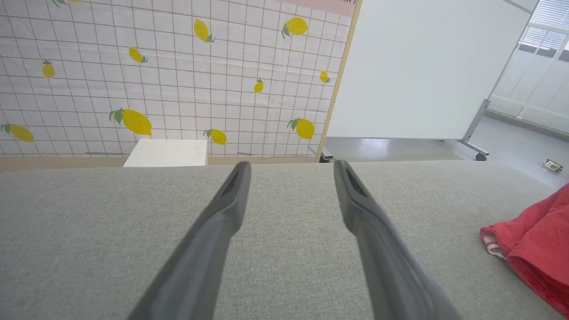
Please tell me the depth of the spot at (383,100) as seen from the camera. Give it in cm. 111.1cm.
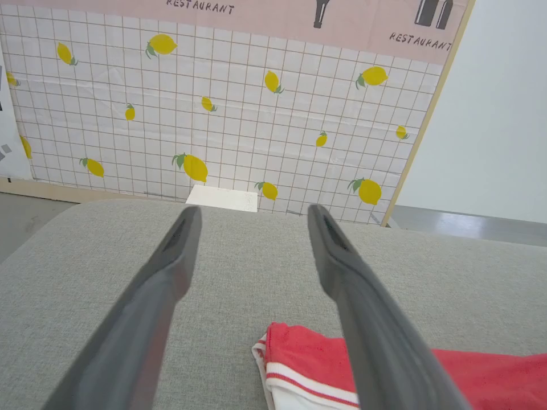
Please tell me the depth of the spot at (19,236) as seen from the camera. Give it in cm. 76.5cm.
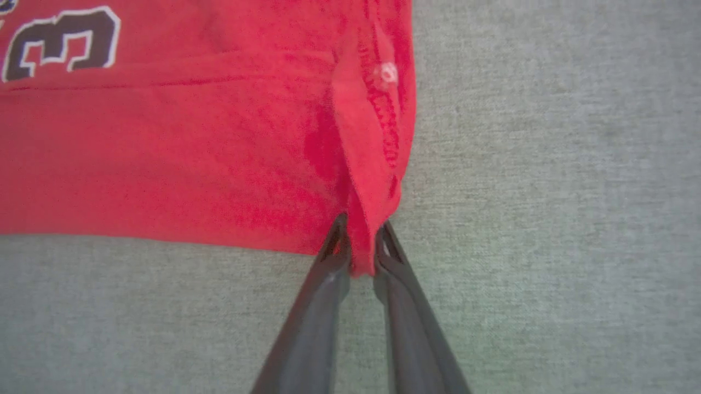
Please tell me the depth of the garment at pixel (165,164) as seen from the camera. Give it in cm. 11.2cm.
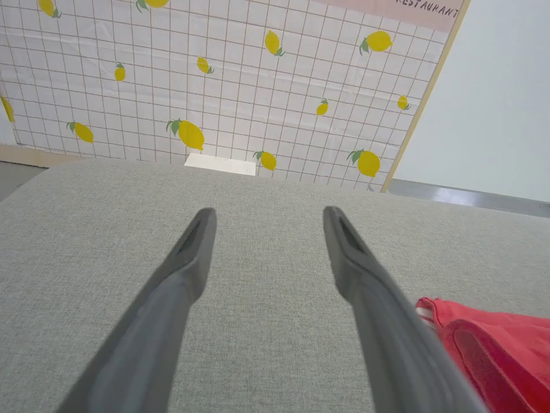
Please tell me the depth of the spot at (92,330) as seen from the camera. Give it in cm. 18.5cm.
